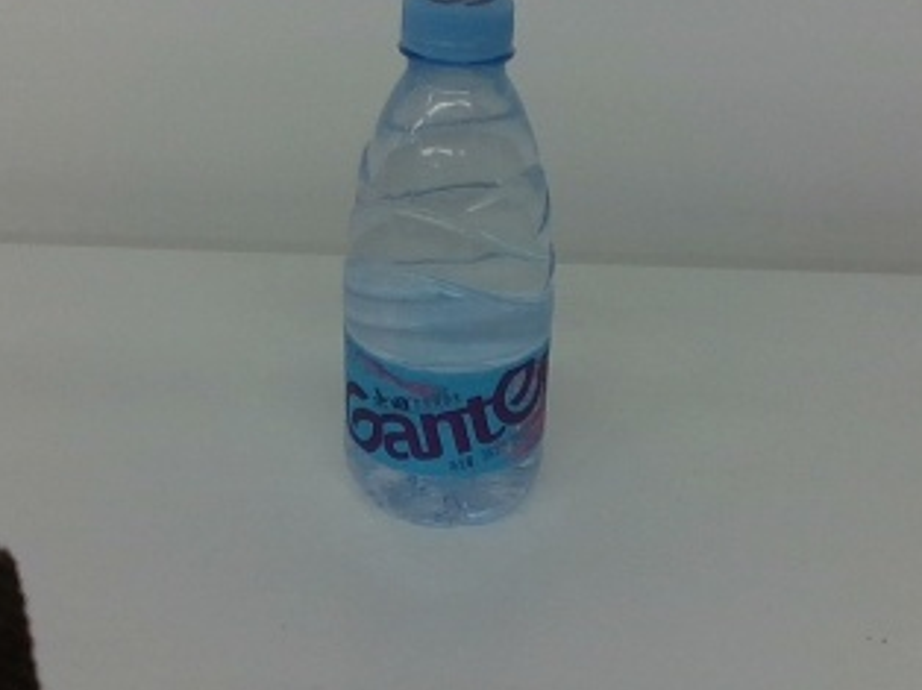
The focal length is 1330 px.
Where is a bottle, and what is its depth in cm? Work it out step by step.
Pixel: (453, 245)
Edges: (347, 255), (553, 255)
Size in pixels = 553 - 347 = 206 px
Actual size ≈ 6.3 cm
Depth = focal length * actual size / size in pixels = 1330 * 6.3 / 206 = 40.7 cm
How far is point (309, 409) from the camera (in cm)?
49.9
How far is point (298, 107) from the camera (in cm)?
63.6
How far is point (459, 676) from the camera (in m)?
0.38
